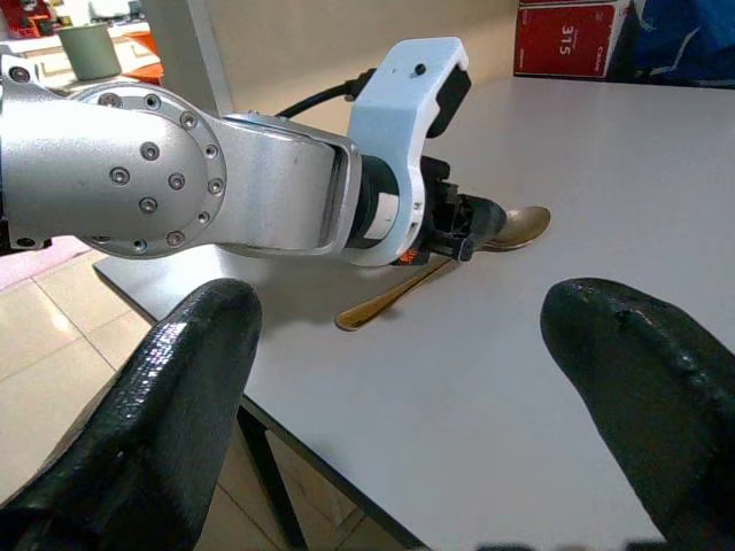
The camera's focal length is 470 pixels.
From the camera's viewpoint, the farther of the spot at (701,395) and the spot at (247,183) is the spot at (247,183).
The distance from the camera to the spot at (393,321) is 11.0 in.
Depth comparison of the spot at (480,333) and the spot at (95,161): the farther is the spot at (480,333).
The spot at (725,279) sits 10.8 in from the camera.
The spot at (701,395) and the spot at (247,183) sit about 6.1 in from each other.
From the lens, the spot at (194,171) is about 6.3 in away.
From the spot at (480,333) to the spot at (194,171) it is 6.9 in.
